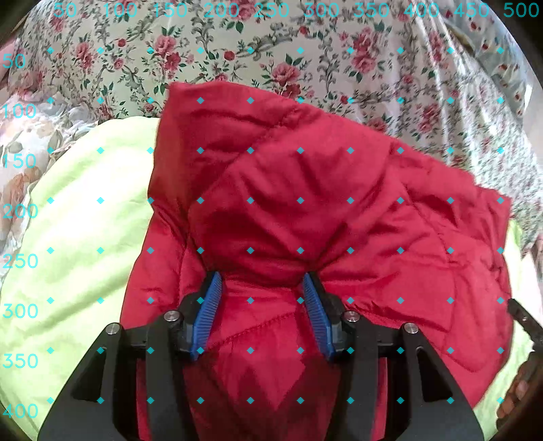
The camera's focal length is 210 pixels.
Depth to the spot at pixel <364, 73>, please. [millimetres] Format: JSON {"value_mm": 180}
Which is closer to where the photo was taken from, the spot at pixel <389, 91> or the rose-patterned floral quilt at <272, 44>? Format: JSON {"value": "rose-patterned floral quilt at <272, 44>"}
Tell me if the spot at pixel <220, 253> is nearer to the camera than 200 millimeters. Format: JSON {"value": true}
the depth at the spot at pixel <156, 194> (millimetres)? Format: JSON {"value_mm": 124}
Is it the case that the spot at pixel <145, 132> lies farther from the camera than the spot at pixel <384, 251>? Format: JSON {"value": true}
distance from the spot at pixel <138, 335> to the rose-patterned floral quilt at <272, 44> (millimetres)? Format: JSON {"value_mm": 262}
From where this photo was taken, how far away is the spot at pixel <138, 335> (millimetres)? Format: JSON {"value_mm": 64}
